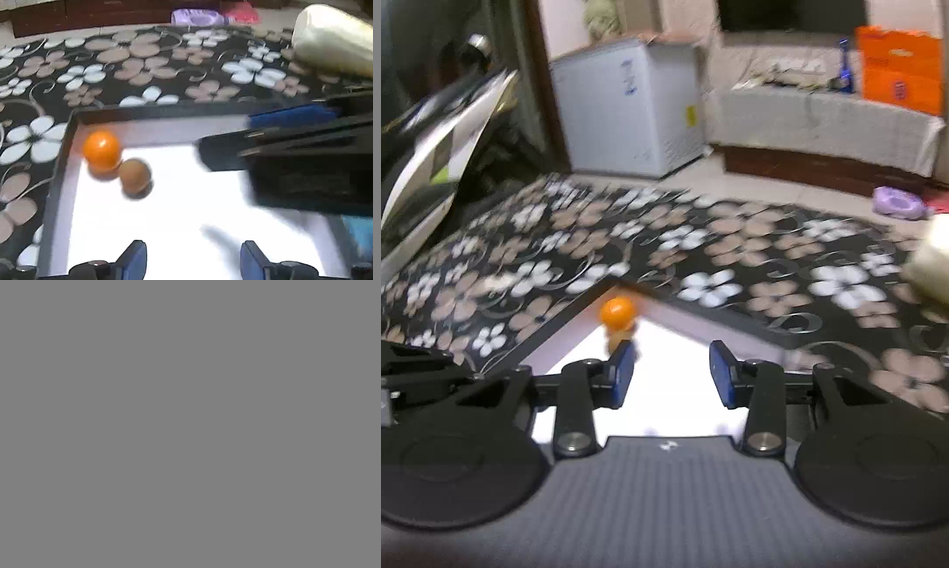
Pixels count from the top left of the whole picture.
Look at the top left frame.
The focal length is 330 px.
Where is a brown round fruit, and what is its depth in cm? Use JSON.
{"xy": [134, 173], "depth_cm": 23.0}
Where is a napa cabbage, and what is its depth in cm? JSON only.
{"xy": [353, 47], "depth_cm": 36.9}
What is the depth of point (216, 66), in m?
0.394
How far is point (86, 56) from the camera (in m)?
0.404
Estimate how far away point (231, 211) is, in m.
0.235
